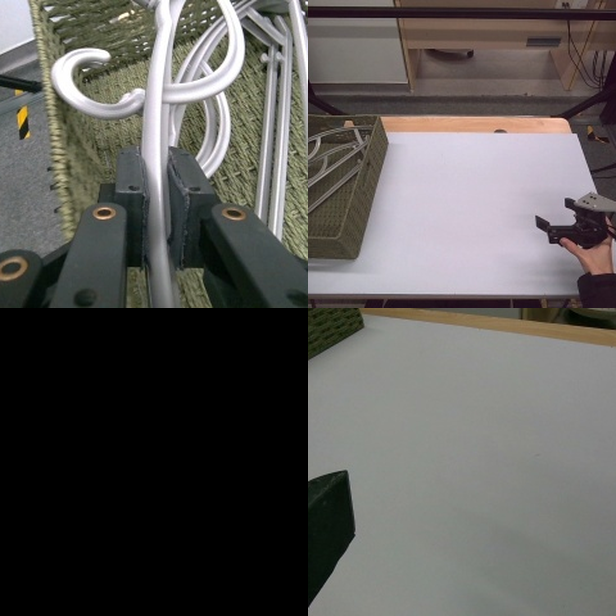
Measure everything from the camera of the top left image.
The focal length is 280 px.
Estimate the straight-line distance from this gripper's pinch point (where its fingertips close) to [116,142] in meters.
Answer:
0.176

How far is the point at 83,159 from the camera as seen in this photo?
19.7 centimetres

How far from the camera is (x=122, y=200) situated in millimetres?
82

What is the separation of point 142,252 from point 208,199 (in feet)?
0.084

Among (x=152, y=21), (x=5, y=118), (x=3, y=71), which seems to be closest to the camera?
(x=152, y=21)

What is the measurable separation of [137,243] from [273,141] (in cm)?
20.9

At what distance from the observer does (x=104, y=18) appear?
28.6 cm

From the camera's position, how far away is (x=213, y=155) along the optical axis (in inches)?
7.92

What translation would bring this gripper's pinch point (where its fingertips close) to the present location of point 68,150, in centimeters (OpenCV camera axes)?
(-4.9, -0.9, 4.9)

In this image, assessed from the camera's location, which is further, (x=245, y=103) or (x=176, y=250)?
(x=245, y=103)

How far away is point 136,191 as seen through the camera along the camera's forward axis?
0.082 meters

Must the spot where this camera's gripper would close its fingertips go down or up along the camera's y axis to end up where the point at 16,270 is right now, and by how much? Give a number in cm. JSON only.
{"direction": "down", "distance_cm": 1.8}

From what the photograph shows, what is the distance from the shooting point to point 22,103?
3.960ft

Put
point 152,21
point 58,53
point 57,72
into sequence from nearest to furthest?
point 57,72 → point 58,53 → point 152,21

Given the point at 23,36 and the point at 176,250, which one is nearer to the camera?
the point at 176,250

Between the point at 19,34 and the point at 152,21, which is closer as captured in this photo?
the point at 152,21

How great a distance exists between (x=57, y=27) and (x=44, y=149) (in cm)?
85.3

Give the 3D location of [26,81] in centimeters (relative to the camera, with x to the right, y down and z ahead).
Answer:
(-55.5, -31.6, 115.7)

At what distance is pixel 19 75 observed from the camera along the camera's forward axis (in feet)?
4.245

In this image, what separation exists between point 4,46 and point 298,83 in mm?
1361

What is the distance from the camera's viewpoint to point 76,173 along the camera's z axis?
16.3cm

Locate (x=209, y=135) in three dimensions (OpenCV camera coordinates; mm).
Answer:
(42, -14, 218)

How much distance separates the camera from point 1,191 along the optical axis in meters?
0.990

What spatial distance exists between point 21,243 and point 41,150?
353mm

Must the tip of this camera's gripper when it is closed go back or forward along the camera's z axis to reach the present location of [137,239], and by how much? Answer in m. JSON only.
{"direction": "back", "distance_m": 0.031}

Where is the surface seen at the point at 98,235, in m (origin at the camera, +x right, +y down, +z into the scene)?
(-0.013, 0.020, 0.066)
